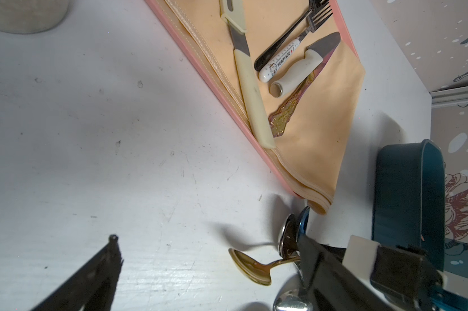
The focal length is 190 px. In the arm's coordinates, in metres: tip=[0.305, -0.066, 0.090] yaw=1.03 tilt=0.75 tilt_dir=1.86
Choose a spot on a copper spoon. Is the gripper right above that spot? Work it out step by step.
Copper spoon: pixel (255, 271)
Going straight down, the gripper lands at: (162, 209)
Error right in the image ~ 0.095 m
Error up in the image ~ -0.071 m
Image right, in the arm's axes = (cos(yaw), sin(yaw)) = (cos(1.03), sin(1.03)) = (0.515, 0.857)
Image up, in the arm's axes = (-sin(yaw), cos(yaw)) = (-0.857, 0.515)
Move = error right * image right + error up * image up = 0.095 * (0.515, 0.857) + (-0.071) * (-0.857, 0.515) = (0.110, 0.045) m
Target = tip + move = (0.305, -0.066) + (0.110, 0.045) = (0.415, -0.021) m
Distance to move = sqrt(0.110**2 + 0.045**2) = 0.119 m
Lined up (within 0.02 m)? 0.119 >= 0.02, so no
